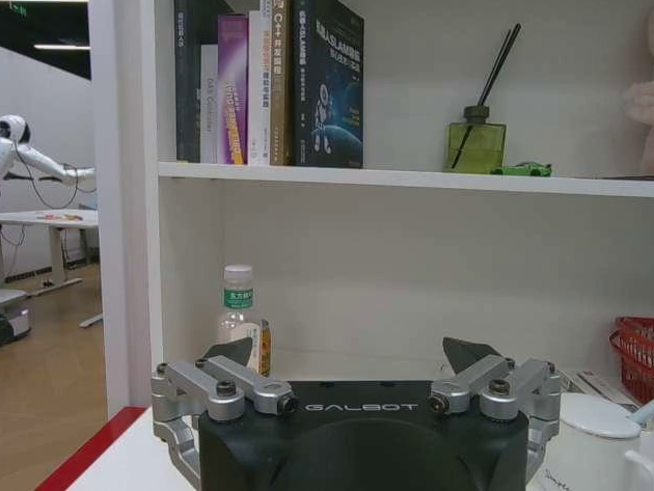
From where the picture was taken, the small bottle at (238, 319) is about twenty-three inches away.
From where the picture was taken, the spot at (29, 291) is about one hundred forty-one inches away.
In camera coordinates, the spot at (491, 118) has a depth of twenty-eight inches.
